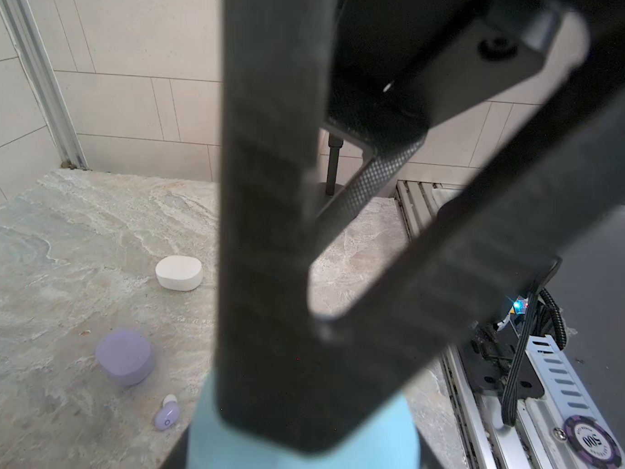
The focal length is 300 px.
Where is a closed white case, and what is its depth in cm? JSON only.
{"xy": [179, 272], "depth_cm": 39.7}
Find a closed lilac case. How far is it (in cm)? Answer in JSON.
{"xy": [125, 358], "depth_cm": 30.5}
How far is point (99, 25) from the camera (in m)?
0.555
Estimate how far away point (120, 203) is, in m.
0.557
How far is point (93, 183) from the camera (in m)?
0.606
